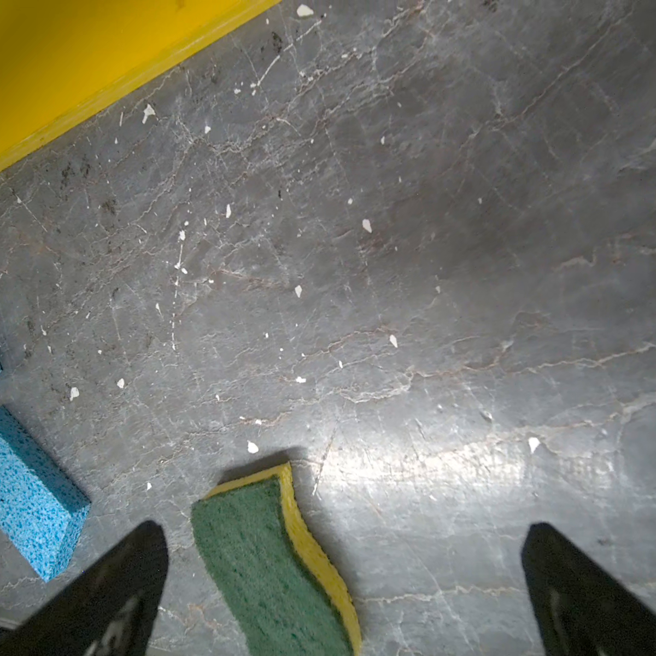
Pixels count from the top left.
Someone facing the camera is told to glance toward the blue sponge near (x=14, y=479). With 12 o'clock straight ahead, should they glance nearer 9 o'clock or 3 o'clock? 3 o'clock
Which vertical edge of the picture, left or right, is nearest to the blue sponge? Left
